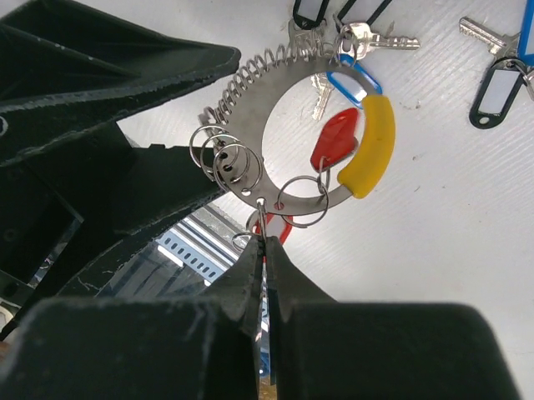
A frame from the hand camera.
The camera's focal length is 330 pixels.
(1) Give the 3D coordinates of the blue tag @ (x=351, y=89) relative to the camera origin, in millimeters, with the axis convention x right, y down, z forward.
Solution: (61, -83, 239)
